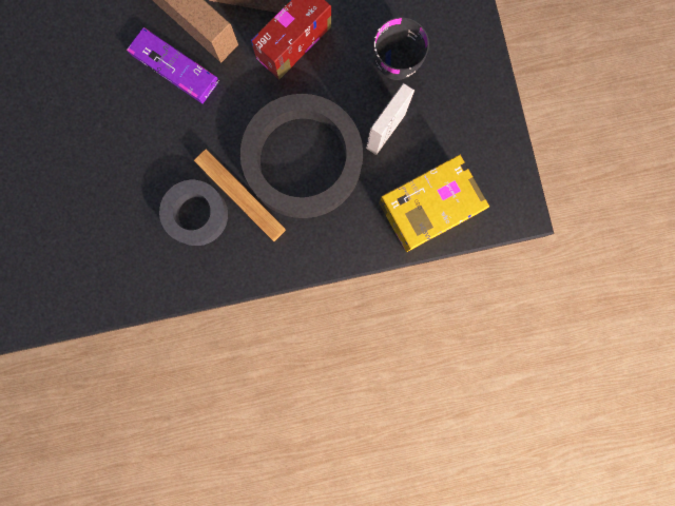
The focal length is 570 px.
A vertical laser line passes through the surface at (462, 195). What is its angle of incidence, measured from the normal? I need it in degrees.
0
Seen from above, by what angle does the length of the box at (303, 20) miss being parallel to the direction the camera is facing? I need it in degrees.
39
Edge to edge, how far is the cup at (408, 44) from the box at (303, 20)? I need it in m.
0.05
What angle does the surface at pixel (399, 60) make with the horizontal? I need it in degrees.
0
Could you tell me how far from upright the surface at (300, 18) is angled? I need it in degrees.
90
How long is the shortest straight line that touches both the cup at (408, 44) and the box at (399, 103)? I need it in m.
0.02
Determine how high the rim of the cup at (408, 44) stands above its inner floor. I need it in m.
0.04
